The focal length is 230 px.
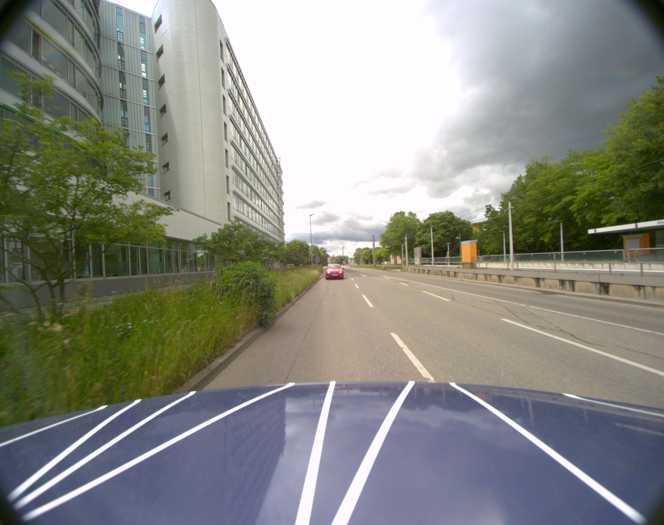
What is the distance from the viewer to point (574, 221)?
31131mm

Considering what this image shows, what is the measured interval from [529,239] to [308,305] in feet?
130

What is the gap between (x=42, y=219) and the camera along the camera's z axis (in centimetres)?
441

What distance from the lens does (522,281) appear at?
12050 mm

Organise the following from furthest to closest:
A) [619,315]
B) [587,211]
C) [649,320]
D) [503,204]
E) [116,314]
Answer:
[503,204] → [587,211] → [619,315] → [649,320] → [116,314]

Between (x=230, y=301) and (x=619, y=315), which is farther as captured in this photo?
(x=619, y=315)

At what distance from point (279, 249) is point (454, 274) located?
14.8m

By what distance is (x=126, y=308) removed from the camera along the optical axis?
19.5 feet

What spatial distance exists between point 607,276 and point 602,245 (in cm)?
3078

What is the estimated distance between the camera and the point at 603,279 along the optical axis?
8.45m

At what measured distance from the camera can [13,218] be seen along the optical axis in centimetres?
328

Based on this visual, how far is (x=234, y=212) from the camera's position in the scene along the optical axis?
1190 inches

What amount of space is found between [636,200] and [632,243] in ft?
10.0

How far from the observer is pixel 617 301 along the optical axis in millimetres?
7869

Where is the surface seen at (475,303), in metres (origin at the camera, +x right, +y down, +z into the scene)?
(5.31, 1.44, 8.70)

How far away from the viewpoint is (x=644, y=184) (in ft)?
50.0

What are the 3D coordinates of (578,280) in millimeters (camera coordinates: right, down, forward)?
(9809, 614, 9312)

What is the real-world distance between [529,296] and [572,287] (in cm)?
166

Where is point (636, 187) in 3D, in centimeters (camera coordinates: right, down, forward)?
(2168, -554, 1664)

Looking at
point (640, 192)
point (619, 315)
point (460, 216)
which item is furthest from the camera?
point (460, 216)

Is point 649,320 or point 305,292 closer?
point 649,320

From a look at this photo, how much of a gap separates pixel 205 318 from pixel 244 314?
0.79 metres

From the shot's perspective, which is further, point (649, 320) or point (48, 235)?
point (649, 320)
